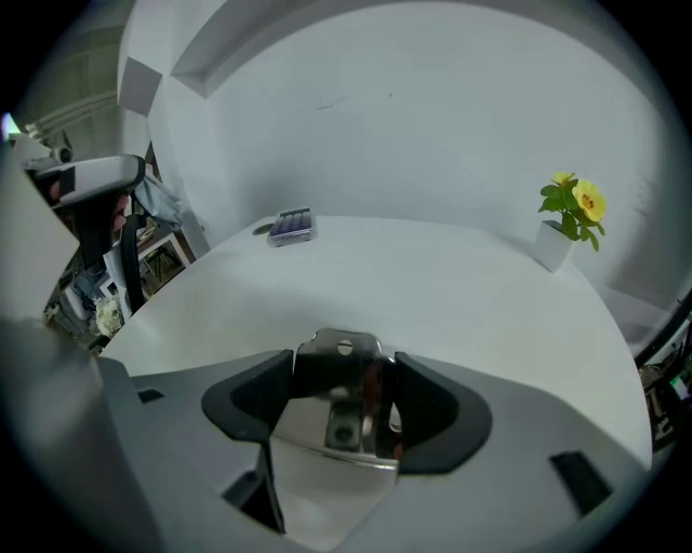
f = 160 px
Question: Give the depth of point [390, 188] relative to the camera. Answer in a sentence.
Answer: Looking through the camera, point [390, 188] is about 0.398 meters away.

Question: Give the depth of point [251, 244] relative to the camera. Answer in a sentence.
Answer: Looking through the camera, point [251, 244] is about 0.314 meters away.

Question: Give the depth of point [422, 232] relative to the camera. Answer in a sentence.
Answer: Looking through the camera, point [422, 232] is about 0.289 meters away.

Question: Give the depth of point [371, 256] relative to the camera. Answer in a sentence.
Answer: Looking through the camera, point [371, 256] is about 0.238 meters away.

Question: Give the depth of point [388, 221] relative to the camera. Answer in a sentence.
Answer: Looking through the camera, point [388, 221] is about 0.342 meters away.

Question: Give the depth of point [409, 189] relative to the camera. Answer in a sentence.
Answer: Looking through the camera, point [409, 189] is about 0.381 meters away.

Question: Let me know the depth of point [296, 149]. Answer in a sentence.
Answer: Point [296, 149] appears at a camera distance of 0.417 meters.

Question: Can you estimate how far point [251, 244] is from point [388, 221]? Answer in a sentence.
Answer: Measured in 3D, the distance from point [388, 221] to point [251, 244] is 0.300 meters.

